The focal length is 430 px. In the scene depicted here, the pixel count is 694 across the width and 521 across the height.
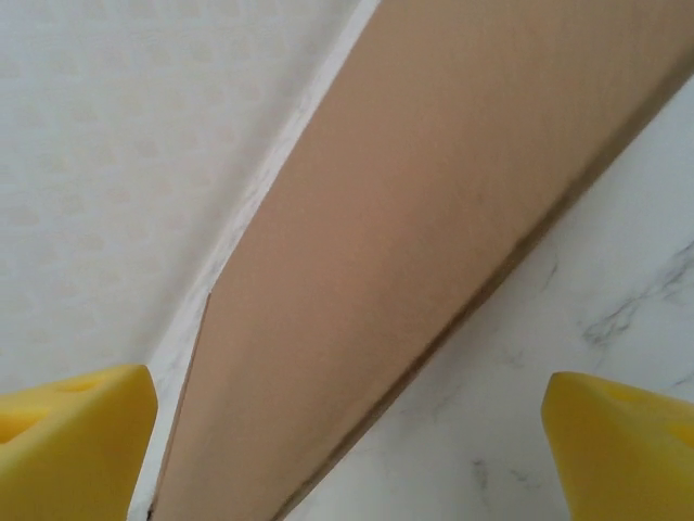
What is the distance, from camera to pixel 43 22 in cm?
40.8

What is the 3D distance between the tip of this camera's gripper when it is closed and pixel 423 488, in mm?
161

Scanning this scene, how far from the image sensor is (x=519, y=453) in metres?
0.20

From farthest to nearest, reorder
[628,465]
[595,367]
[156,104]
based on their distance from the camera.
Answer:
[156,104], [595,367], [628,465]

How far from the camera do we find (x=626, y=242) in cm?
20.1

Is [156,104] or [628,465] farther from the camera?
[156,104]

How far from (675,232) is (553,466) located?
117mm

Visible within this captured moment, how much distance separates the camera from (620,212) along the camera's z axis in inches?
8.20

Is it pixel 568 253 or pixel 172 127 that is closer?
pixel 568 253

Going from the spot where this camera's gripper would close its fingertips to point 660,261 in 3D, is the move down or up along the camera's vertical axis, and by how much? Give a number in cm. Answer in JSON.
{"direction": "up", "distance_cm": 2.9}

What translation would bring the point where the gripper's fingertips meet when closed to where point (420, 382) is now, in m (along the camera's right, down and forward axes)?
(0.043, 0.043, 0.155)

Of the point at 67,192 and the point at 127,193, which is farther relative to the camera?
the point at 127,193

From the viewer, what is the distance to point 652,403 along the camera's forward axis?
75 mm

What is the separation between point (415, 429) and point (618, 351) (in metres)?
0.11

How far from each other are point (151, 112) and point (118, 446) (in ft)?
1.59

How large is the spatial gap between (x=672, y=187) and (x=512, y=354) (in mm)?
109

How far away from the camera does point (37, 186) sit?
0.45m

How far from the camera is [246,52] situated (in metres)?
0.52

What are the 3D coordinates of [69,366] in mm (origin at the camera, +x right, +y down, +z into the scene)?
(-345, 135, 526)

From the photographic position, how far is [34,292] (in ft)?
1.57

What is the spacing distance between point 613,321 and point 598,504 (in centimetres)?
14.0

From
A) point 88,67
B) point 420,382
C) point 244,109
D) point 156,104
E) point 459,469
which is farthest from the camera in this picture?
point 244,109

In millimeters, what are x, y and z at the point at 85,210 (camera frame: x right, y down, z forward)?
(-296, -55, 479)

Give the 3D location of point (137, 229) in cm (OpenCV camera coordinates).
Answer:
(-25.5, -3.6, 51.7)

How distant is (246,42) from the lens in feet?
1.69

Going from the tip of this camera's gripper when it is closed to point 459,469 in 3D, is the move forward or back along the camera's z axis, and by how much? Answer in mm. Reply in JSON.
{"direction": "forward", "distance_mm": 118}

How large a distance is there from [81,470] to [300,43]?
1.890 feet
